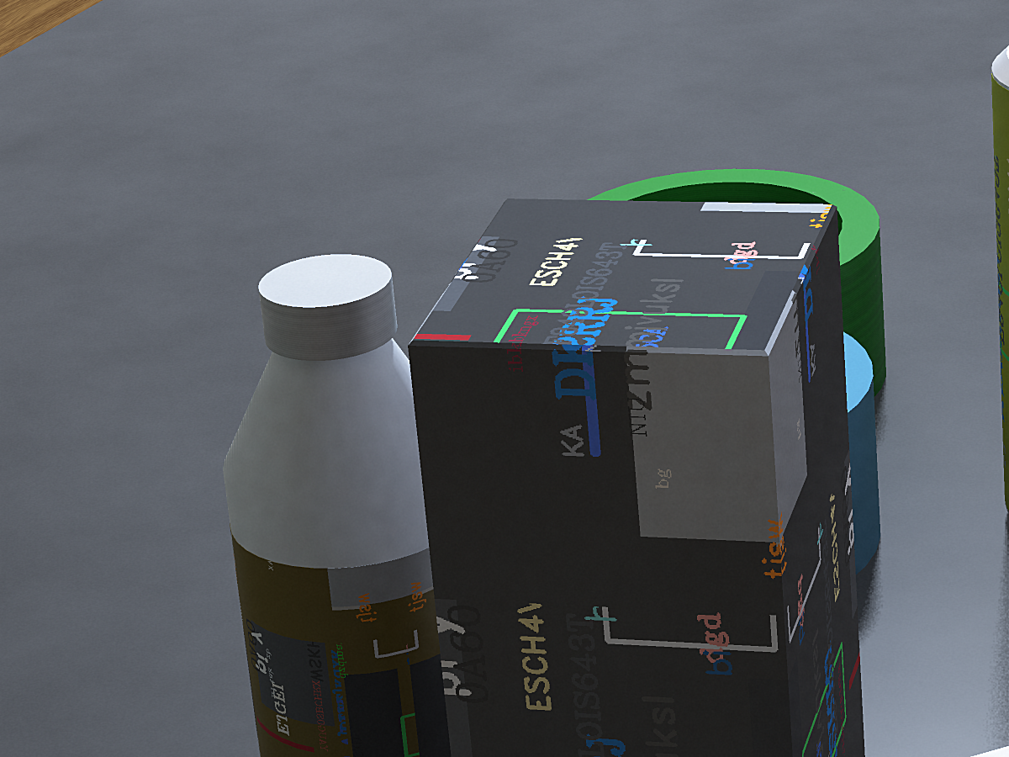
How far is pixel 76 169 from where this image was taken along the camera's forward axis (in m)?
1.298

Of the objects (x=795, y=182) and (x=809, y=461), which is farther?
(x=795, y=182)

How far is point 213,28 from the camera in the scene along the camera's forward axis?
1.430 metres

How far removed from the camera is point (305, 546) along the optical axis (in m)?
0.807

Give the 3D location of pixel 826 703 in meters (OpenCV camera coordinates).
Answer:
(0.064, 0.065, 0.720)

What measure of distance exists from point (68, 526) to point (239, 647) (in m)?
0.097

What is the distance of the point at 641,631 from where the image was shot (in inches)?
26.95

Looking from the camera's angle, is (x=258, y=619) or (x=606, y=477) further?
(x=258, y=619)

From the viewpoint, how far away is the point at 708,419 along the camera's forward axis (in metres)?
0.662

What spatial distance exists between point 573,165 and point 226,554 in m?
0.297

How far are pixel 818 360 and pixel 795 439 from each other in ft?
0.085

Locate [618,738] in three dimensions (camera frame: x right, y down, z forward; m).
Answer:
(0.022, 0.069, 0.696)

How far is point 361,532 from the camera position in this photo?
0.805m

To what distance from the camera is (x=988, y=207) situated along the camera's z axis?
1.192 meters

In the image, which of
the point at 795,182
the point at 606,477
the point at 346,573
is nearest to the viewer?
the point at 606,477

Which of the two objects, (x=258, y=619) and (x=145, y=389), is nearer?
(x=258, y=619)

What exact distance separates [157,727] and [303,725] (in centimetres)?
10.3

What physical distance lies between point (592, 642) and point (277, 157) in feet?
2.049

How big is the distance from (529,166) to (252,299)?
13.4 centimetres

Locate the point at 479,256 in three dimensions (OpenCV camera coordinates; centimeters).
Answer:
(-0.5, -2.4, 70.5)

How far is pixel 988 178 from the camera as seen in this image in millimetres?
1215

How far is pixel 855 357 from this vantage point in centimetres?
97.7

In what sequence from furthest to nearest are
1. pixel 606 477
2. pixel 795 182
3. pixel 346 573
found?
pixel 795 182, pixel 346 573, pixel 606 477
